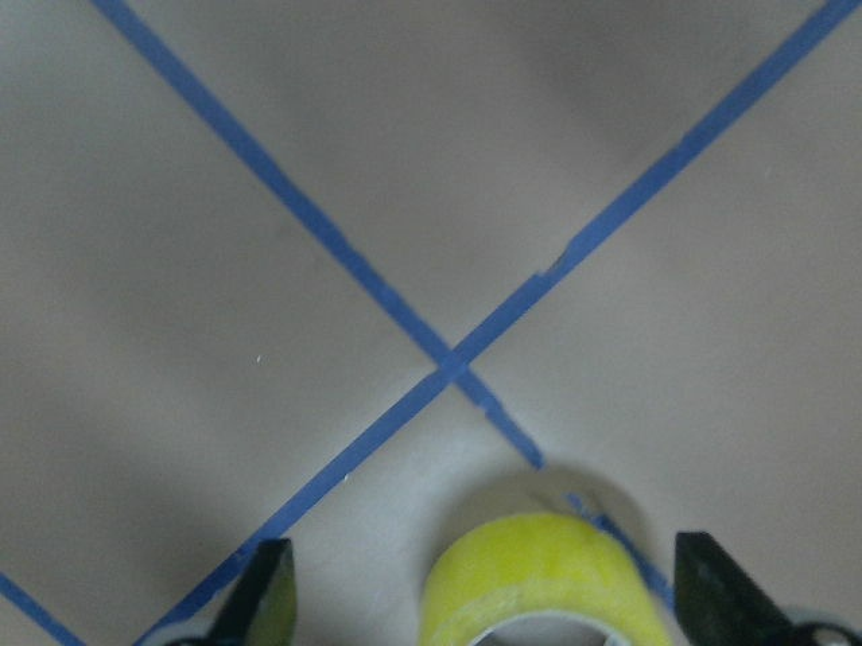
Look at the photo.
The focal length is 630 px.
The tape is located four inches from the end effector's fingertips.
